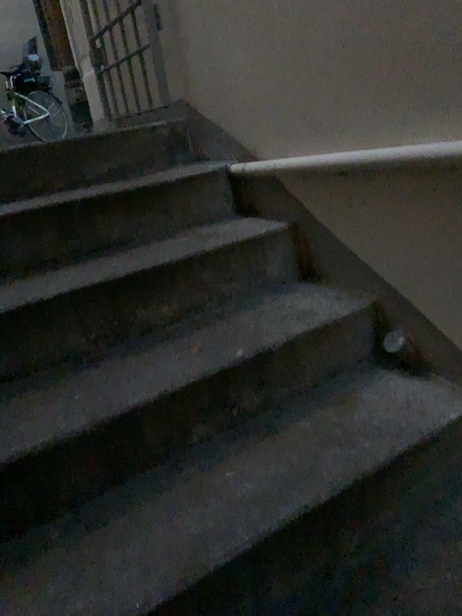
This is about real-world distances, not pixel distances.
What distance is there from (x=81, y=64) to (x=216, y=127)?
4.66 ft

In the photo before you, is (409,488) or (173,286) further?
(173,286)

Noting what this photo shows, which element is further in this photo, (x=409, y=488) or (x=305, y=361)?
(x=305, y=361)

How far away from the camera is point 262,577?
950mm

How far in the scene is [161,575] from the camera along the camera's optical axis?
863mm

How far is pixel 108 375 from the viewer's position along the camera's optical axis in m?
1.20

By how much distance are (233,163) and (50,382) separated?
0.92 m

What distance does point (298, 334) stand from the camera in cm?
127

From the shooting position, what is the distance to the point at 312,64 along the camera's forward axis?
1.31m

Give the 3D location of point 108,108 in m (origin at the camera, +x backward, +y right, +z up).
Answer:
(-2.64, -0.63, 1.00)

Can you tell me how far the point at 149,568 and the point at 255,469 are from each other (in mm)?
292

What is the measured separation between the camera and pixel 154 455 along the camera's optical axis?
112 cm

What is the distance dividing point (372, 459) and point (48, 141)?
5.10 feet

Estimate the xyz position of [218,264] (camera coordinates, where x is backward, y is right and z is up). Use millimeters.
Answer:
(-1486, -32, 106)

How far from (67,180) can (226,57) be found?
2.26ft

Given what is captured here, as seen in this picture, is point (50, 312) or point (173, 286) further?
point (173, 286)

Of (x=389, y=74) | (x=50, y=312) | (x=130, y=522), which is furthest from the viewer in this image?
(x=50, y=312)

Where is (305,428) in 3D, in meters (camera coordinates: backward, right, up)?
(-1.18, 0.17, -0.29)

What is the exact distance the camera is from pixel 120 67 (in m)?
2.41

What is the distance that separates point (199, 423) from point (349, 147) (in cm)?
78

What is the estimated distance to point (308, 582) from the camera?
1.00 meters

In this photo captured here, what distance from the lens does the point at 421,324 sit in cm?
130

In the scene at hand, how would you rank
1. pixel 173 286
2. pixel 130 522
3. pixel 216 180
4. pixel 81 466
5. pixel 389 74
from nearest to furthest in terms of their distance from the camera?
pixel 130 522 < pixel 81 466 < pixel 389 74 < pixel 173 286 < pixel 216 180
